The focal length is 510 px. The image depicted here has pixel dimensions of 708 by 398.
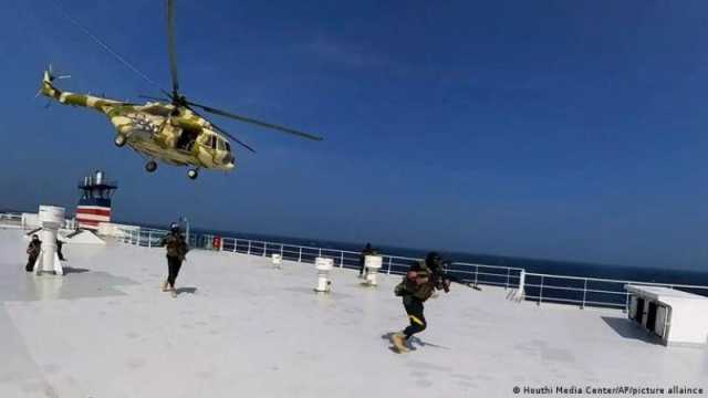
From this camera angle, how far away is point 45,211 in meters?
12.8

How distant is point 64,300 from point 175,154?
12403 mm

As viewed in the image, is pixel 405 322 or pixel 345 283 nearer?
pixel 405 322

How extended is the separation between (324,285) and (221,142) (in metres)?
10.5

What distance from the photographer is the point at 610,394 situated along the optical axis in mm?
6508

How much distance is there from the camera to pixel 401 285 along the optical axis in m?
7.73

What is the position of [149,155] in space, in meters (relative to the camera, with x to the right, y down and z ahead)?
(-9.02, -1.93, 22.38)

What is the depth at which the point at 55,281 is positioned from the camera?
40.7 feet

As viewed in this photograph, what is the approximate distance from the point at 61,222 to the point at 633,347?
13.5m

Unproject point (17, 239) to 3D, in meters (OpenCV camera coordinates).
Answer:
(-17.22, 2.06, 25.88)

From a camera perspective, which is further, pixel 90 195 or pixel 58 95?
pixel 90 195

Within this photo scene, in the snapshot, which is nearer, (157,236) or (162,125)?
(162,125)

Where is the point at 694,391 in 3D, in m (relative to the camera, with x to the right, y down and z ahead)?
(4.59, 2.61, 6.84)

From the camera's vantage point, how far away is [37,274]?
1323 cm

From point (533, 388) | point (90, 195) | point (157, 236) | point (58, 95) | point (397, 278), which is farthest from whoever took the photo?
point (90, 195)

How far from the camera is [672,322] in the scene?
31.9ft

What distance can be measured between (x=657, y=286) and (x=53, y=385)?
12.6 metres

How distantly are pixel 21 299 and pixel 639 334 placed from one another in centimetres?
1285

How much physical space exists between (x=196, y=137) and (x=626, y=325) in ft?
55.6

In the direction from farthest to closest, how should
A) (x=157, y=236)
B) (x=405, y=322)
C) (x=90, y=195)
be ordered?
(x=90, y=195) > (x=157, y=236) > (x=405, y=322)

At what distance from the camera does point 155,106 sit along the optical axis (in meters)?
21.1

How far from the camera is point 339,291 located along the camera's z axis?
1497 centimetres

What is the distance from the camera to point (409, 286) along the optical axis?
762 centimetres
